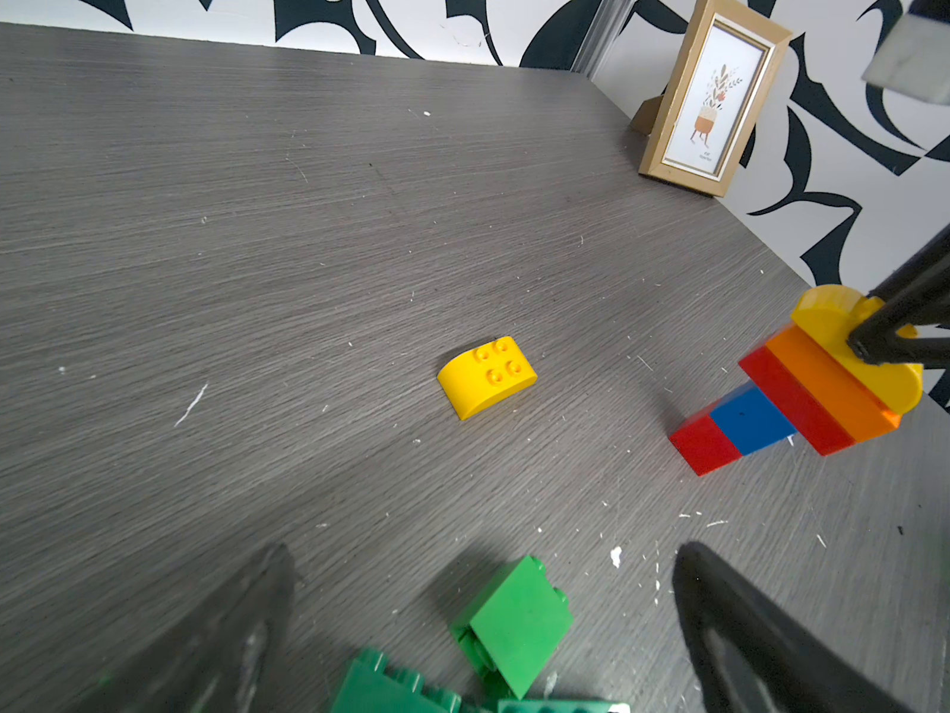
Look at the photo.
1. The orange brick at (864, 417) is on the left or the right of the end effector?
right
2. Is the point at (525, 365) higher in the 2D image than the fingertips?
Yes.
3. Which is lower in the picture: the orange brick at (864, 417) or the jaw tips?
The jaw tips.
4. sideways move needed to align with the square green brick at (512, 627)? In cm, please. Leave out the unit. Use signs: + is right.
+1.4
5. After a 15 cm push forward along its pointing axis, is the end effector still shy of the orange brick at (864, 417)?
No.
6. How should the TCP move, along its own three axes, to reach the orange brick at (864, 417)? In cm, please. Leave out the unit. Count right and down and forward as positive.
[+19.3, +3.3, +9.9]
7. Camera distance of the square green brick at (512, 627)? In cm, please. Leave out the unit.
16.4
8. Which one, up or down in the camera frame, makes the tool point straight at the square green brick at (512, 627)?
down
